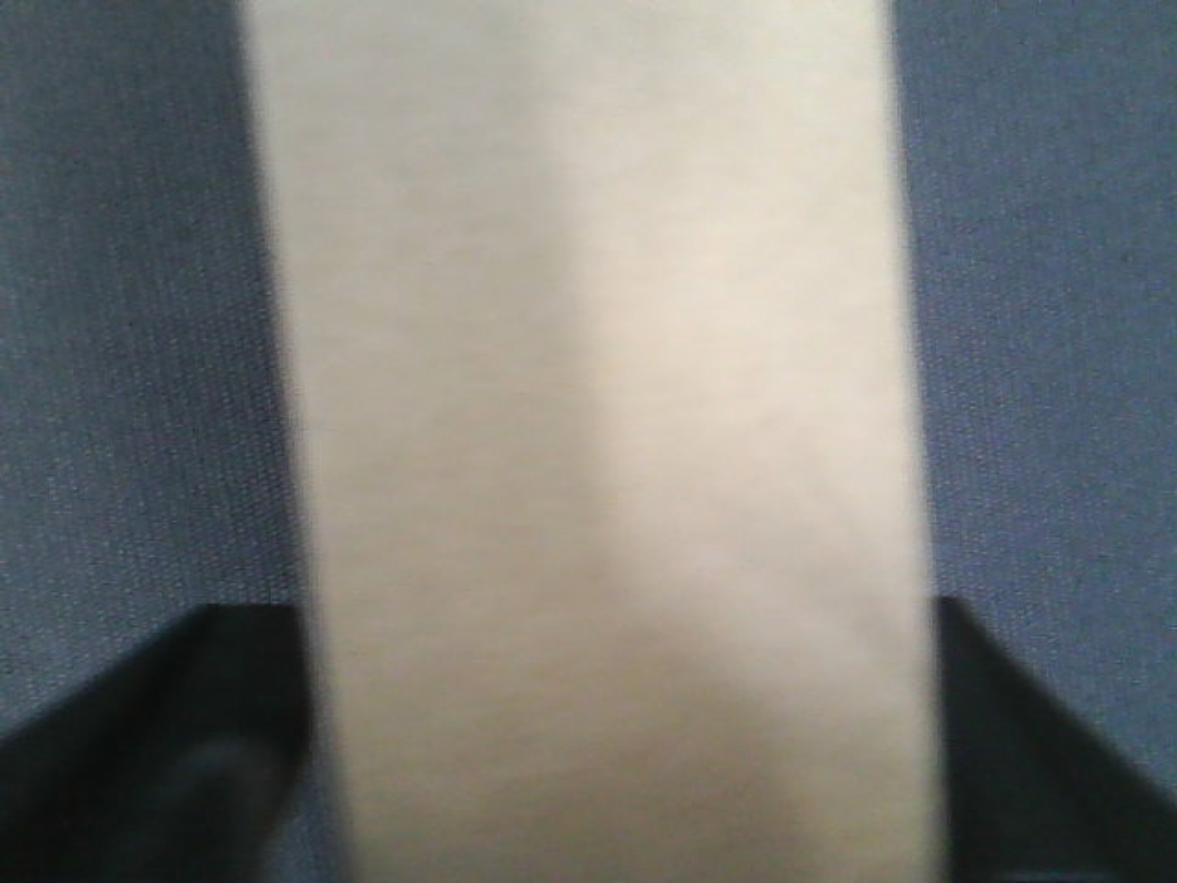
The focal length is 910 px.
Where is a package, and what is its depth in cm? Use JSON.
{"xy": [589, 460], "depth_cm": 7.5}
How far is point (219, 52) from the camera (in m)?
0.22
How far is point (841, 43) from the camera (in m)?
0.08
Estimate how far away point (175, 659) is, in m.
0.09
